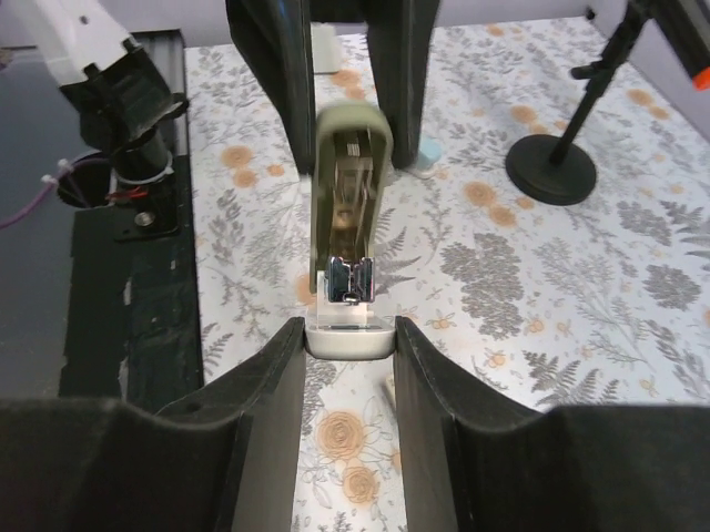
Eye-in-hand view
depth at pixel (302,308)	17 in
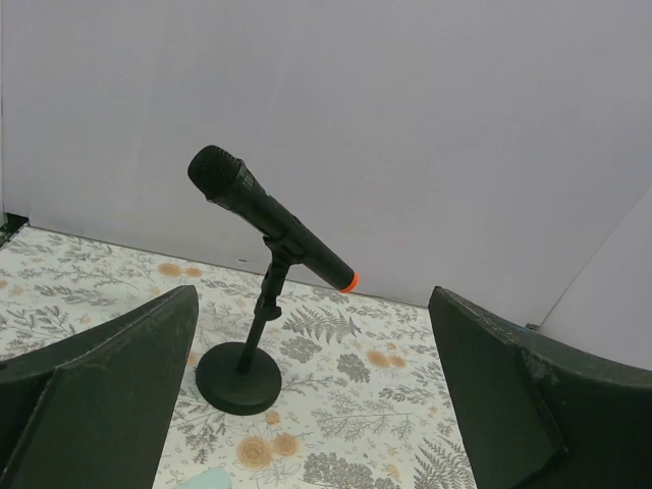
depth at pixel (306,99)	26 in
